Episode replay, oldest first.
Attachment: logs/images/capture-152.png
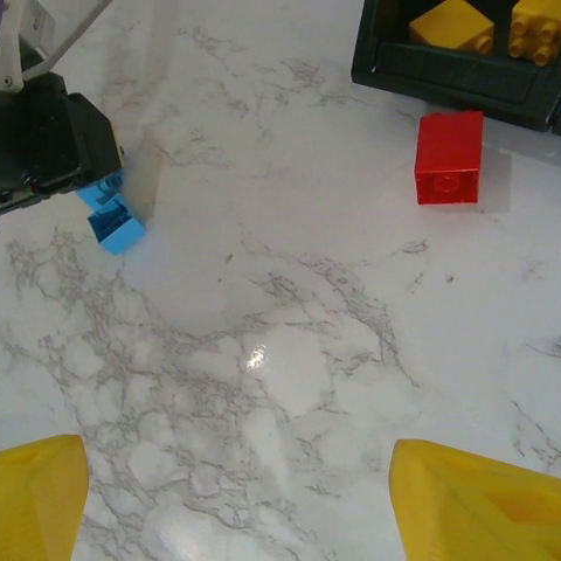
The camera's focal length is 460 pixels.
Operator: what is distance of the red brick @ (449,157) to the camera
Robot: 9.4 inches
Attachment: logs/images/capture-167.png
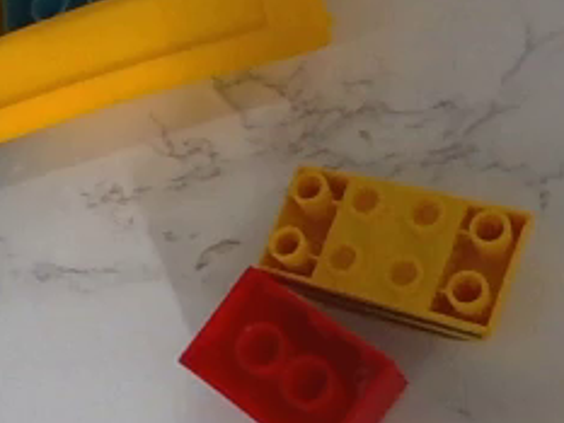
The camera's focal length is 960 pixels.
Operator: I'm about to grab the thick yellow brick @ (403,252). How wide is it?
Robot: 1.3 inches
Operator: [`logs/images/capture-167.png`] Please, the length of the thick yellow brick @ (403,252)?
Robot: 2.5 inches
